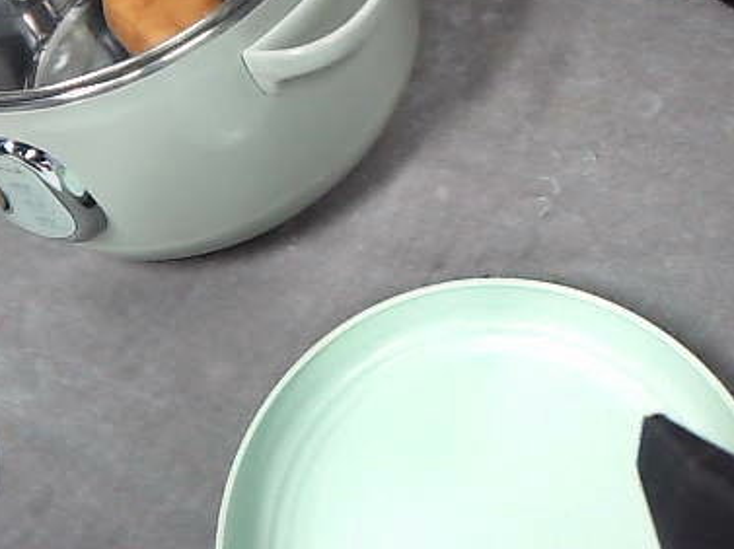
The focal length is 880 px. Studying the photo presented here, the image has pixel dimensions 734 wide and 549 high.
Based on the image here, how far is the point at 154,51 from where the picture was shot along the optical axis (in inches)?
13.02

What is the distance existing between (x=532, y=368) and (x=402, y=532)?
0.082 m

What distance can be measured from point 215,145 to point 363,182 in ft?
0.336

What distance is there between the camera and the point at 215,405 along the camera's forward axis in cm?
40.2

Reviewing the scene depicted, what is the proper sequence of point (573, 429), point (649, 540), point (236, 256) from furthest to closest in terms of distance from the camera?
point (236, 256)
point (573, 429)
point (649, 540)

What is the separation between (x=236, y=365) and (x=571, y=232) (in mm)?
164

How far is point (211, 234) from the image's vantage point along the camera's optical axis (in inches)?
15.96

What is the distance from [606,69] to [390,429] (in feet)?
0.696

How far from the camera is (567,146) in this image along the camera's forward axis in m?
0.422

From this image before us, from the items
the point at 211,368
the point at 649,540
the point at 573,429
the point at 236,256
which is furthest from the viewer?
the point at 236,256

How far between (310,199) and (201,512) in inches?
5.93

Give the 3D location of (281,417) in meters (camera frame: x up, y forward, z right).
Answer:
(-0.059, 0.364, -0.035)

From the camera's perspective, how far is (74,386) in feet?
1.409

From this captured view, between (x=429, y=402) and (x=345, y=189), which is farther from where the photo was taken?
(x=345, y=189)

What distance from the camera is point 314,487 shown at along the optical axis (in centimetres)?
35.8

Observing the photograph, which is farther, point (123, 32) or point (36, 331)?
point (36, 331)

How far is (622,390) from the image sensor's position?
0.345m

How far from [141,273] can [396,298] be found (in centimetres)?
15.4

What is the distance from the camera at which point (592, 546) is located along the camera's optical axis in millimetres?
322

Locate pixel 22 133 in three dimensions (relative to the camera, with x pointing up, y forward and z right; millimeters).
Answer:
(58, 355, -142)

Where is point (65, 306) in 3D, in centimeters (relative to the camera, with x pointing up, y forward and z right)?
(-1.7, 45.8, -15.9)

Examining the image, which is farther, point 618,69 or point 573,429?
point 618,69

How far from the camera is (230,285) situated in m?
0.435
